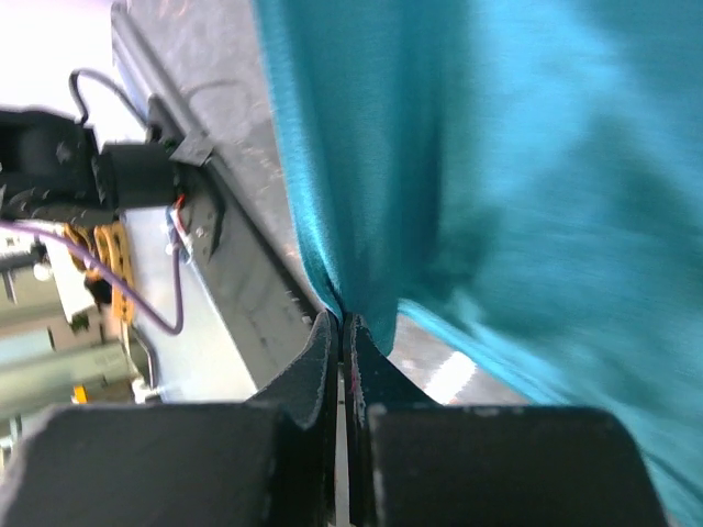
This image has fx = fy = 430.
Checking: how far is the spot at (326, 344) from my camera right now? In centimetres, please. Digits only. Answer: 11.3
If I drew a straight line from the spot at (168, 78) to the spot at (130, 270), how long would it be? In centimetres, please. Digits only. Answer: 41.0
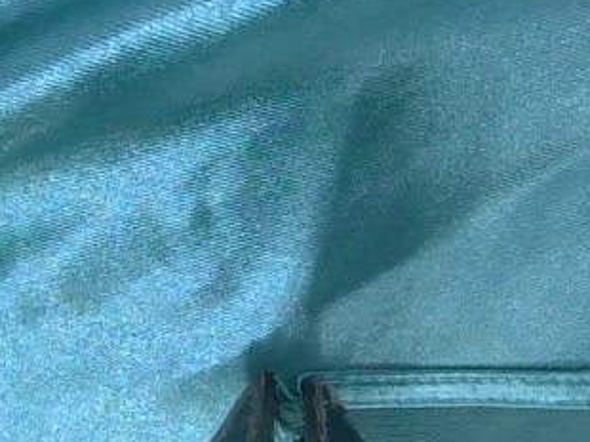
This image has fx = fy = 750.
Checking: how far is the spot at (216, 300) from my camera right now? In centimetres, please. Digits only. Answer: 14.6
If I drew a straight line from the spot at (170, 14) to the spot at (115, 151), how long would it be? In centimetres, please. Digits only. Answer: 2.7
